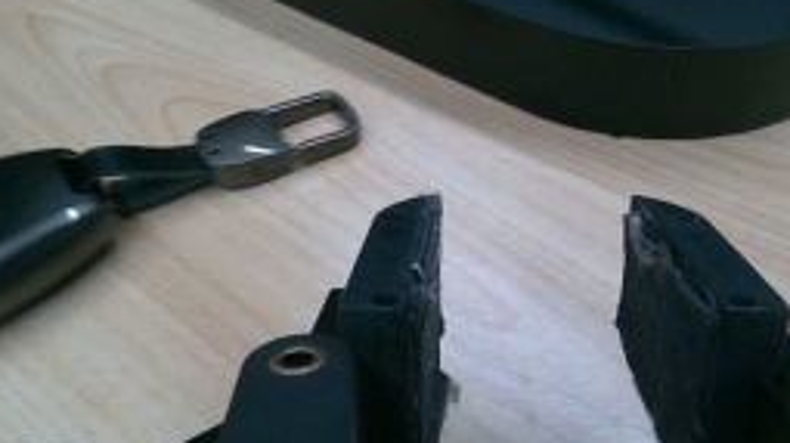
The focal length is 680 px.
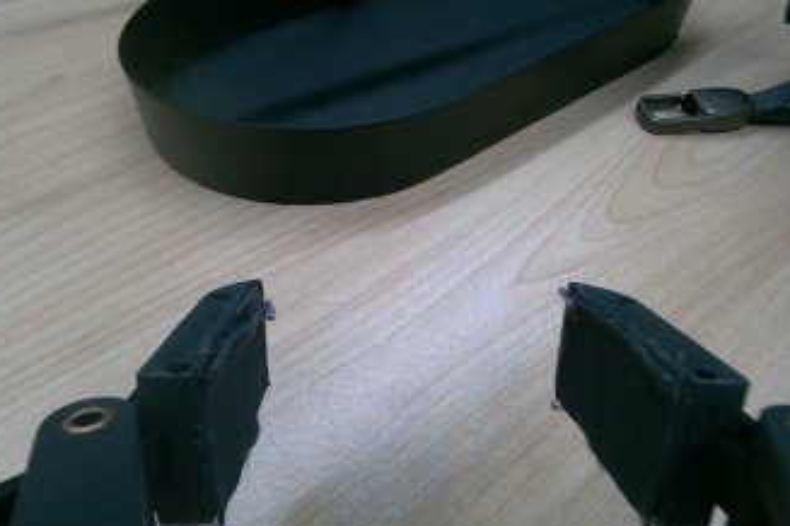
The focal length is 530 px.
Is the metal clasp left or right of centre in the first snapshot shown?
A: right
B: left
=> B
